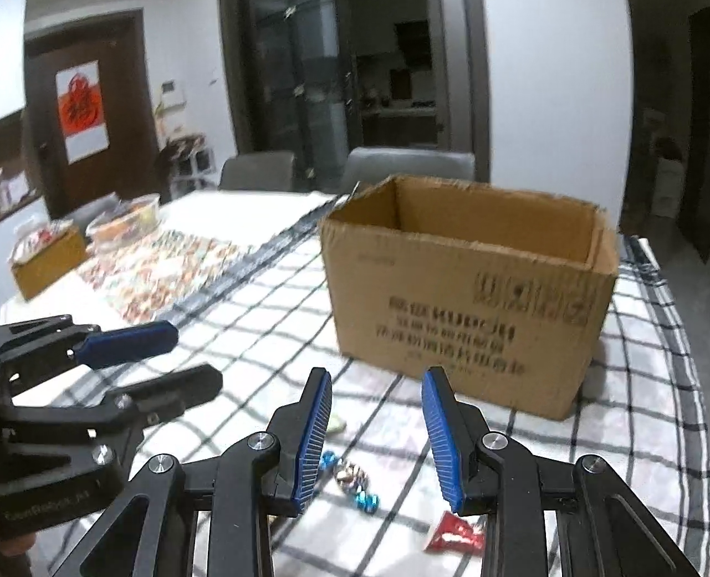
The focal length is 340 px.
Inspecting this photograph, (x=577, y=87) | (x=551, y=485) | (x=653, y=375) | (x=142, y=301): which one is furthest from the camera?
(x=577, y=87)

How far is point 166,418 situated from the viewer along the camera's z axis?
110 millimetres

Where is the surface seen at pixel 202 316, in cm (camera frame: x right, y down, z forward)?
(-22.1, 4.0, 45.7)

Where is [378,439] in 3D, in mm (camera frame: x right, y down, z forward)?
(19, 126, 266)

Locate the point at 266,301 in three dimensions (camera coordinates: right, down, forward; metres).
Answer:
(-0.123, 0.019, 0.467)

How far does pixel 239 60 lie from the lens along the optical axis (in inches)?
67.38

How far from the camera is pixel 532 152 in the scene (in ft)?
3.844

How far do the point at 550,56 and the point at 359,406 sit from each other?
1371 millimetres

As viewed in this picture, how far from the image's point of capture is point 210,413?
305 millimetres

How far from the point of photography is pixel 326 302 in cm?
44.9

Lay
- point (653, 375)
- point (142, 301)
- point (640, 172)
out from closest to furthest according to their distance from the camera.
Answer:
point (653, 375)
point (142, 301)
point (640, 172)

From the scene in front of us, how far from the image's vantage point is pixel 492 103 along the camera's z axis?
1153 millimetres

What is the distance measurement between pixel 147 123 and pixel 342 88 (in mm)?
1471

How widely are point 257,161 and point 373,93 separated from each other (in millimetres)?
3200

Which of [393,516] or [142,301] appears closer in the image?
[393,516]

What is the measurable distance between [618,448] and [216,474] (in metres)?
0.302

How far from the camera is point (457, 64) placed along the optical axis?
1.253 meters

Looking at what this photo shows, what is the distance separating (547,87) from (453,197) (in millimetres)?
1127

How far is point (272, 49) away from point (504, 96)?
1.364 m

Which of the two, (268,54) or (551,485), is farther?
(268,54)

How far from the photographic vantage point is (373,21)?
291.6 cm

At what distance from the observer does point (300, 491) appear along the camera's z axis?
0.068 m

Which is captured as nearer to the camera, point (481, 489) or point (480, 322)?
point (481, 489)
